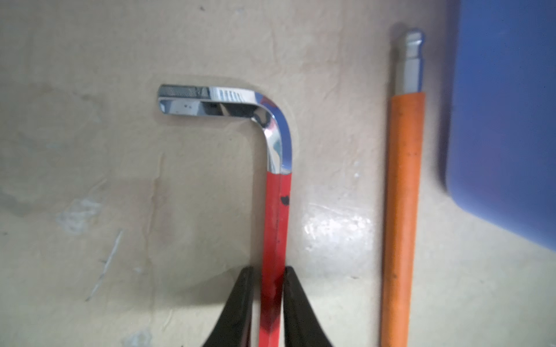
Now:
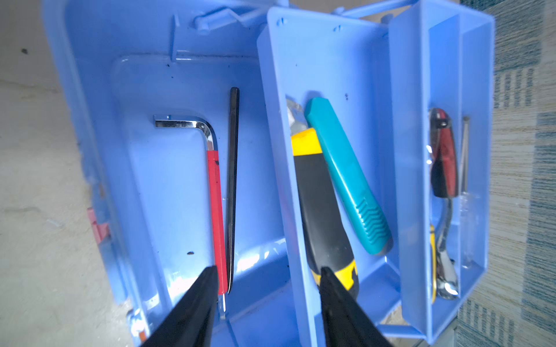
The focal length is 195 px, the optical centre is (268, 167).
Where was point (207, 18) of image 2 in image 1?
out of view
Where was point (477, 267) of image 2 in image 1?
out of view
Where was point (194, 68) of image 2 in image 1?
out of view
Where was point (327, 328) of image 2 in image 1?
on the gripper
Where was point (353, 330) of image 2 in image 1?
on the gripper
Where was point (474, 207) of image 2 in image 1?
out of view
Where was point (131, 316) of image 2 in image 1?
out of view
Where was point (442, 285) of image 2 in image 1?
out of view
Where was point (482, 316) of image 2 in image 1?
out of view
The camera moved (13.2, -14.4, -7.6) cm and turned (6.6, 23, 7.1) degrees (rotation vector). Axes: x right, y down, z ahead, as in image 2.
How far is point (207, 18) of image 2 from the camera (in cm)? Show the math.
In image 1: out of view, so can't triangulate
Depth by eye ~ 11.8 cm
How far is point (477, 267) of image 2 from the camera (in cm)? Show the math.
In image 1: out of view, so can't triangulate
Depth by eye ~ 20.0 cm
